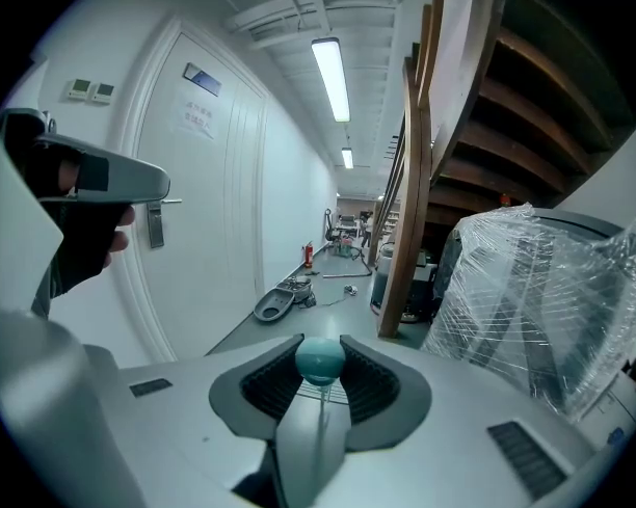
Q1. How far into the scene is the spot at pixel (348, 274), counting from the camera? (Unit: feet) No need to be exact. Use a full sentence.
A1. The distance from the camera to the spot at pixel (348, 274) comes out to 10 ft.

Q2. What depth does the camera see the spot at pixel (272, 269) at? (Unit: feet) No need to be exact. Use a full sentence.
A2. The range from the camera to the spot at pixel (272, 269) is 7 ft.

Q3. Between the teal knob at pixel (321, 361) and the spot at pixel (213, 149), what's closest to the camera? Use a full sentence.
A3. Depth-wise, of the teal knob at pixel (321, 361) and the spot at pixel (213, 149), the nearer is the teal knob at pixel (321, 361).

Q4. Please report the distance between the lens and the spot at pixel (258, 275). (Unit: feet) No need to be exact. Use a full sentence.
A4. In camera coordinates, the spot at pixel (258, 275) has a depth of 6 ft.

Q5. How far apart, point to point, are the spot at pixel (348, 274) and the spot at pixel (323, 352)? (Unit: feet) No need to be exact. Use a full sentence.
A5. The spot at pixel (348, 274) and the spot at pixel (323, 352) sit about 10 ft from each other.

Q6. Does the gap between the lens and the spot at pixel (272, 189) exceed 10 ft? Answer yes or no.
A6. no

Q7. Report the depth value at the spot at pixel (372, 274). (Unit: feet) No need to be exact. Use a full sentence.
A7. From the look of it, the spot at pixel (372, 274) is 10 ft from the camera.

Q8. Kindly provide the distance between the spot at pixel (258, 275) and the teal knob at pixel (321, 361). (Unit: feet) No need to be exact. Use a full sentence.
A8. Taking depth into account, the spot at pixel (258, 275) and the teal knob at pixel (321, 361) are 6 ft apart.

